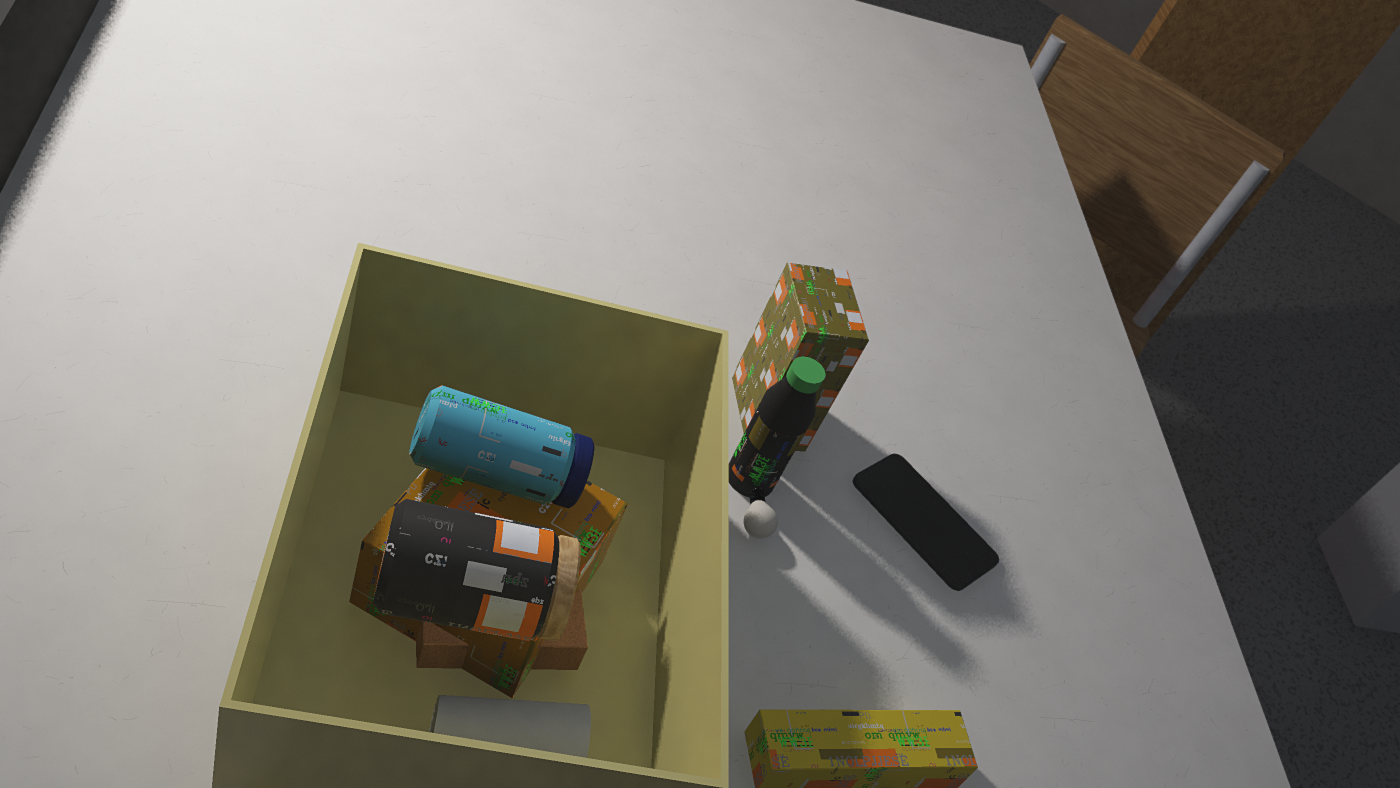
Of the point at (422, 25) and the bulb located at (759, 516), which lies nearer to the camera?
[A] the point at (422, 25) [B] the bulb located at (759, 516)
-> [B] the bulb located at (759, 516)
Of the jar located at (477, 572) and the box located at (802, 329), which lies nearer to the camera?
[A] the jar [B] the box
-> [A] the jar
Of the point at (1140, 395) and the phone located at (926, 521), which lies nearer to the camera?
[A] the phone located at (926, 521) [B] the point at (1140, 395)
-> [A] the phone located at (926, 521)
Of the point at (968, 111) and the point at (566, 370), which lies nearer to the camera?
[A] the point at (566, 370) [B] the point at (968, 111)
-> [A] the point at (566, 370)
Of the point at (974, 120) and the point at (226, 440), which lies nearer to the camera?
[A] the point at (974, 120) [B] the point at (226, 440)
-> [B] the point at (226, 440)
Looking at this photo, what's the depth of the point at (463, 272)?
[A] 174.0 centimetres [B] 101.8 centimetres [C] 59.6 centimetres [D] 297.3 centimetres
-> [B] 101.8 centimetres
